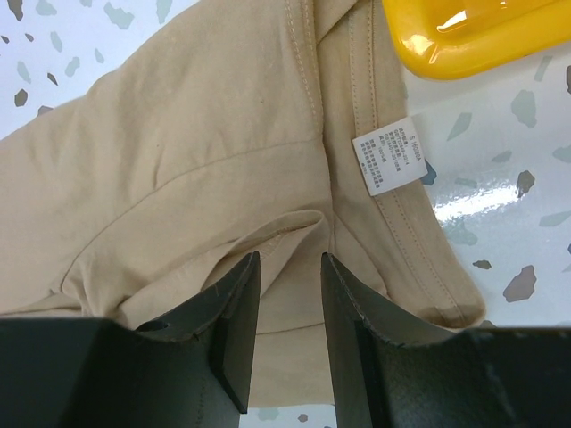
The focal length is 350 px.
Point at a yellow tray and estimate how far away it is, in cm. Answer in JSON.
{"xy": [447, 39], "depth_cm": 10.6}
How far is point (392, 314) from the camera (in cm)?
8.4
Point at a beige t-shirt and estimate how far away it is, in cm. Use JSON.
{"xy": [205, 155], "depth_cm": 19.4}
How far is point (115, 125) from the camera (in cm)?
20.3
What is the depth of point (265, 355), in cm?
23.1
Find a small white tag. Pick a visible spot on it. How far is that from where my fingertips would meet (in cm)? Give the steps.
Where the fingertips would meet: at (289, 261), depth ≈ 14.9 cm
Small white tag: at (389, 152), depth ≈ 17.2 cm
Forward = object depth - fingertip depth = 17.2 - 14.9 = 2.3 cm
Right of the fingertips ≈ 4.9 cm
Down from the fingertips ≈ -5.1 cm
Distance = √(forward² + right² + down²) = √(2.3² + 4.9² + (-5.1)²) = 7.4 cm
